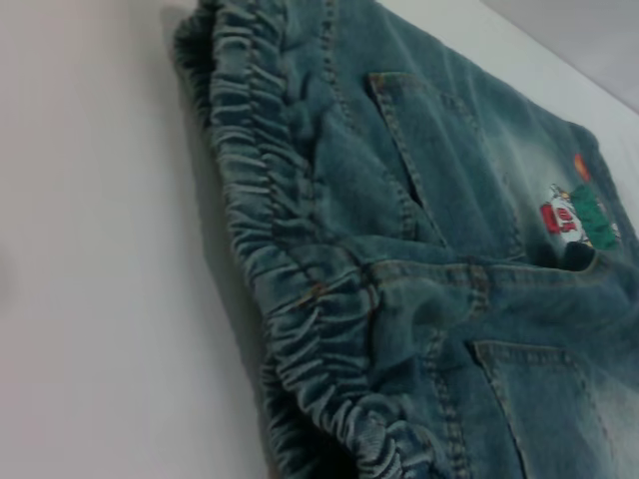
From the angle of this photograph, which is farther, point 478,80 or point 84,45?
point 478,80

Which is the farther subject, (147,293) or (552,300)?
(552,300)

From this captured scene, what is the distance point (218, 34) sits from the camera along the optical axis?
235 millimetres

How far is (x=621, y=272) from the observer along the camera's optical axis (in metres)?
0.392

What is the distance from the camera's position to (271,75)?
254 millimetres

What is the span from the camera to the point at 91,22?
23.2 cm

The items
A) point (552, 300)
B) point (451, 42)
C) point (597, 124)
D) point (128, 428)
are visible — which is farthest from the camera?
point (597, 124)

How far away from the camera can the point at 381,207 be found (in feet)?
0.894

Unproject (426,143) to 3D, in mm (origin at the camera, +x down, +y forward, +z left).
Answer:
(-58, 353, -66)

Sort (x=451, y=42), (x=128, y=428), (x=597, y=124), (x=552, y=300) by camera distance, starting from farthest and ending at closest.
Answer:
(x=597, y=124)
(x=451, y=42)
(x=552, y=300)
(x=128, y=428)

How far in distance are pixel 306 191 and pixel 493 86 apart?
28.4 cm

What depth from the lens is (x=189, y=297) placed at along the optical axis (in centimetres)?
21.1

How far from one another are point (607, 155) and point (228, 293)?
1.820ft

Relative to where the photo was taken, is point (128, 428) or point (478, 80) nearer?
point (128, 428)

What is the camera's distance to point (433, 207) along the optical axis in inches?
13.14

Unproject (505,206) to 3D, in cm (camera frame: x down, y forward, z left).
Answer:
(-2.5, 40.5, -12.8)

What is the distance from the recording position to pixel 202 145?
246 mm

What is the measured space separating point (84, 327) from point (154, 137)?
8.2cm

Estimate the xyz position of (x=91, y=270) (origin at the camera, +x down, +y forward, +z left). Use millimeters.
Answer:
(9, 191, 69)

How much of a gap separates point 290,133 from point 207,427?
12.4 centimetres

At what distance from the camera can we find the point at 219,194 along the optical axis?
24.1cm

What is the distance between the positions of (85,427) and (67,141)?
3.68 inches

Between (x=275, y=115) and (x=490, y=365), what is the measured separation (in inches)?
6.38
